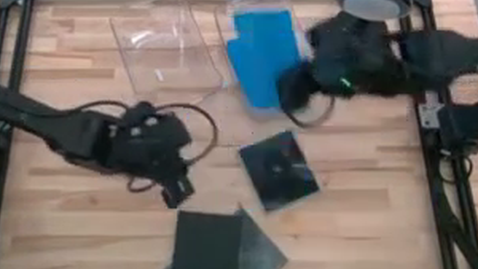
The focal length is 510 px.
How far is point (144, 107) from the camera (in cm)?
87.8
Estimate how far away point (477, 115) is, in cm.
86.1
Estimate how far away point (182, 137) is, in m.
0.795
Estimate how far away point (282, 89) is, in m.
0.728
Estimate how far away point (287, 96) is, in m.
0.725
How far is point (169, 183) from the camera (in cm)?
81.7
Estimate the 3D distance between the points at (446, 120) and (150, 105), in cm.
53.1
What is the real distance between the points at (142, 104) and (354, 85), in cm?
38.1
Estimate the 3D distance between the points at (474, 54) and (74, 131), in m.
0.533
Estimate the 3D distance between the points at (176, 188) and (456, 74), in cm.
44.1
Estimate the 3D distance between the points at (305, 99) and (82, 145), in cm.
32.4
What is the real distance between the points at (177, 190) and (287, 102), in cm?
23.0
